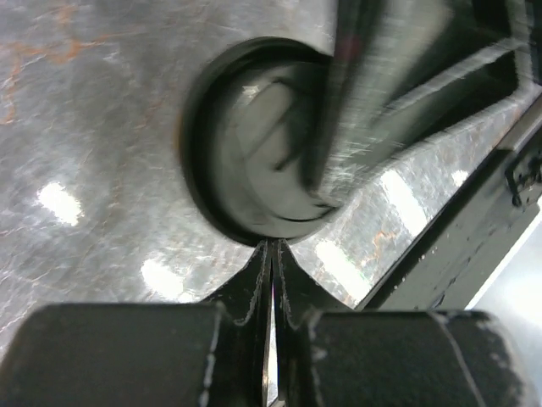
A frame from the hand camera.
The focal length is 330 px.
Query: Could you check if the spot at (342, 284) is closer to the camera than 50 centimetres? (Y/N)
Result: Y
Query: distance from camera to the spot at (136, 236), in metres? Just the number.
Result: 0.215
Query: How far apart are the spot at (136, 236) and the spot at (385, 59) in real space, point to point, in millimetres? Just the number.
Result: 181
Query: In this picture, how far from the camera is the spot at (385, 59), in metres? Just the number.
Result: 0.101
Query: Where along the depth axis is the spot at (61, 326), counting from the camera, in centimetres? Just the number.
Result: 3.3
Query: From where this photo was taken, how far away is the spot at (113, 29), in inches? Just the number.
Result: 7.3
